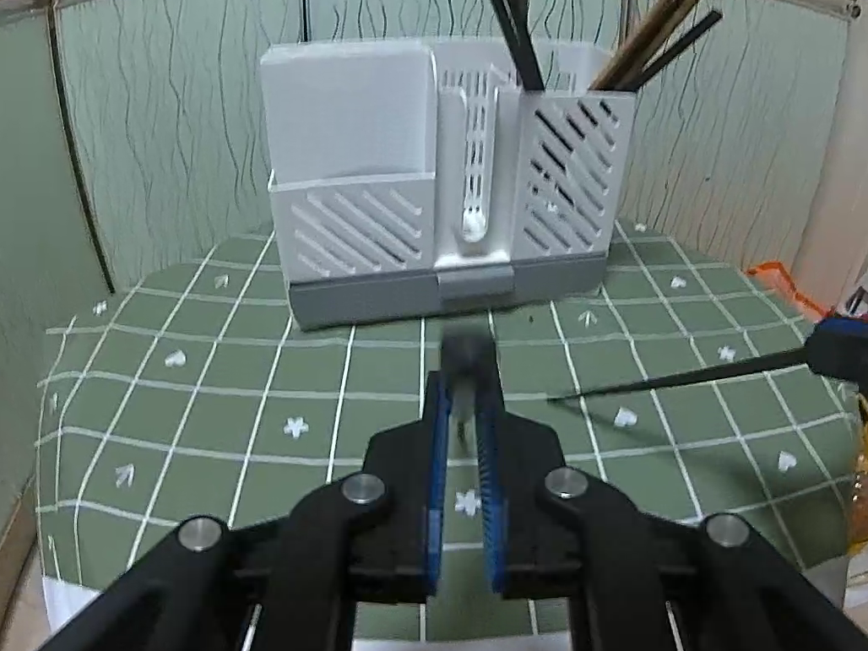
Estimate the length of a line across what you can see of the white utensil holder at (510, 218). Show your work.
Physical size: about 19.5 cm
Edges: (441, 38), (469, 308)
Size in the image = sqrt((469 - 441)^2 + (308 - 38)^2) = 271 px
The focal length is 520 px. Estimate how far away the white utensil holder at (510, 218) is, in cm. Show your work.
Depth = focal length * physical size / size in the image = 520 * 19.5 / 271 = 37.4 cm
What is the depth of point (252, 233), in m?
0.47
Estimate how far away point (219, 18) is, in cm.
62.5
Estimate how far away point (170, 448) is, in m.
0.25
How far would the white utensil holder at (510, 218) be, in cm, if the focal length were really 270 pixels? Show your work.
Depth = focal length * physical size / size in the image = 270 * 19.5 / 271 = 19.4 cm
